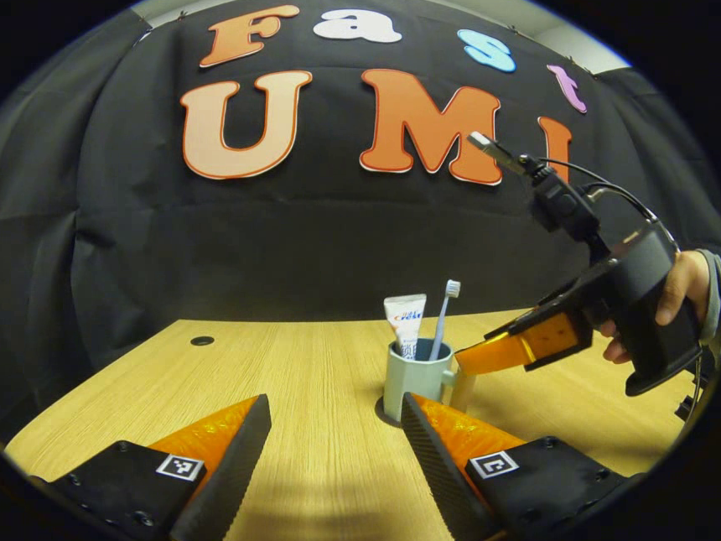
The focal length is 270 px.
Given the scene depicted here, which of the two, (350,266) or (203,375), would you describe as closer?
(203,375)

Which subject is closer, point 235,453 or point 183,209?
point 235,453

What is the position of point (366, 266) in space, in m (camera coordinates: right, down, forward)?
(0.015, -0.011, 0.623)

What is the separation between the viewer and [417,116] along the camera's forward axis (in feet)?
1.72

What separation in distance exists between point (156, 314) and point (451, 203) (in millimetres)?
827

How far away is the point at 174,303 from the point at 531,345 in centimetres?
73.5

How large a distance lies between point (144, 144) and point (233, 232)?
38.0cm

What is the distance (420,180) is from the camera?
1.903 ft

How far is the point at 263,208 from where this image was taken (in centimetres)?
54.7

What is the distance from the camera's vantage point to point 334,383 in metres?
0.41

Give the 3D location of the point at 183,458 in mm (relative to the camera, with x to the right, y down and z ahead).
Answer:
(-59, 74, 55)

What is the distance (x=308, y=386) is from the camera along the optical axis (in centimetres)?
39.7

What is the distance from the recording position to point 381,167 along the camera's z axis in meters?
0.55

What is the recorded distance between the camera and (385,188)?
1.875 feet

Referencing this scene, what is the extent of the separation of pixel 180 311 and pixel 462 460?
71.9 cm

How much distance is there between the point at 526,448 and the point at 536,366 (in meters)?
0.17

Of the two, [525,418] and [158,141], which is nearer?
[525,418]

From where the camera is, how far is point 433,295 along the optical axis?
67.5 centimetres

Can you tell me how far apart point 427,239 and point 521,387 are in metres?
0.42

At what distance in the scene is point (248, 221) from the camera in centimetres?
55.0

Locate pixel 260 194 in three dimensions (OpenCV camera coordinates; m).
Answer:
(-0.213, -0.192, 0.534)

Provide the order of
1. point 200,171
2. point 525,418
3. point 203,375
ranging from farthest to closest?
point 200,171 → point 203,375 → point 525,418

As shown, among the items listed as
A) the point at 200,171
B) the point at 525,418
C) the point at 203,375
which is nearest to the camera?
the point at 525,418
